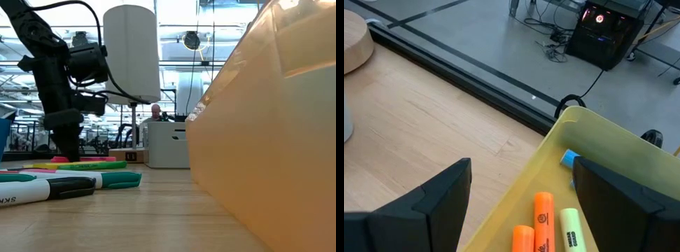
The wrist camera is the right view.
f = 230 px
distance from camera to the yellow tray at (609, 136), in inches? 9.5 inches.
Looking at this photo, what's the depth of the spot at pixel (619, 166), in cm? 25.4 centimetres.
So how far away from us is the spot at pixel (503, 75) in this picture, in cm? 178.7 centimetres.
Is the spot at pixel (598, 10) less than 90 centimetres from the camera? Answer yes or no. No.
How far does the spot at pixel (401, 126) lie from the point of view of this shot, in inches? 10.0 inches.
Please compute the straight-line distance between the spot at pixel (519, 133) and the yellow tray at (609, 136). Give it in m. 0.102 metres.
